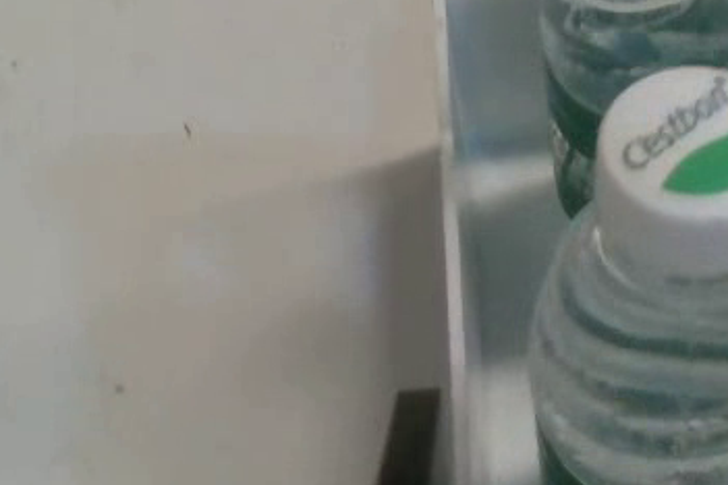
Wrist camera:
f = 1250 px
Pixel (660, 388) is 141 millimetres above the table.
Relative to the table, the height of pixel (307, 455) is 0 millimetres.
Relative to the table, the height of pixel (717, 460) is 119 millimetres.
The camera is 348 millimetres above the table.
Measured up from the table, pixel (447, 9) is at 72 millimetres.
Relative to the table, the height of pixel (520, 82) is 34 millimetres.
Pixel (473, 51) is 52 millimetres above the table.
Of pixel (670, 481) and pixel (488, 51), pixel (670, 481) is higher.
